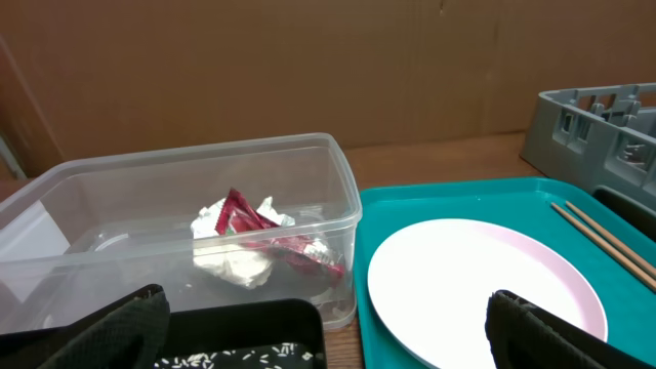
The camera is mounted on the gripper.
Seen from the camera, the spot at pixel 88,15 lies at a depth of 49.6 centimetres.
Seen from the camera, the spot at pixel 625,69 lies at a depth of 59.4 centimetres.
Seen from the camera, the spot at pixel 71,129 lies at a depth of 58.5 centimetres.
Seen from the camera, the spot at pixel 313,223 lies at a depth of 24.6 centimetres.
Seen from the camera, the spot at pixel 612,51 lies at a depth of 57.6 centimetres.
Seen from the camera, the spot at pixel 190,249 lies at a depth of 23.4 centimetres.
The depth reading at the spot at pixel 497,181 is 44.9 centimetres.
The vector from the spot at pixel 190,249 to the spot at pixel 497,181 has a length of 39.4 centimetres.
